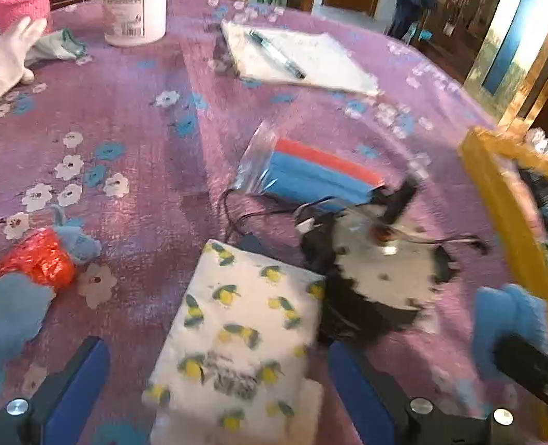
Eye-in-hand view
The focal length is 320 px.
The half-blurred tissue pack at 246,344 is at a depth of 11 centimetres.
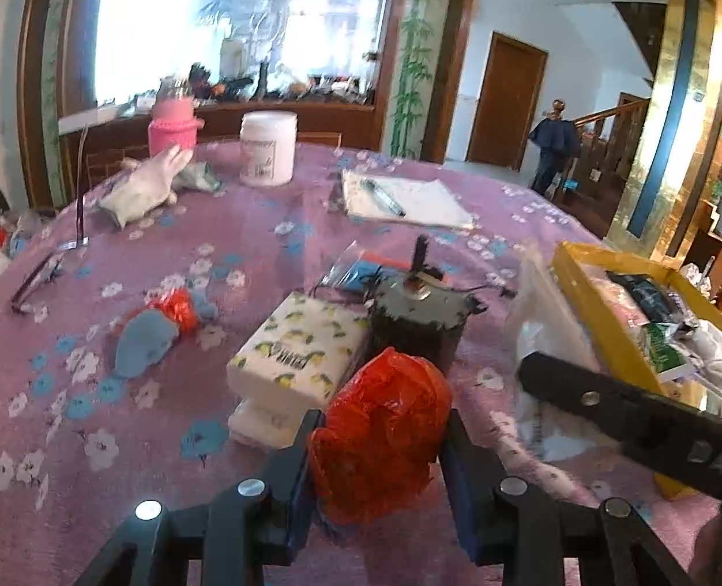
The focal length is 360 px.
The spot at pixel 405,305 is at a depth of 20 centimetres.
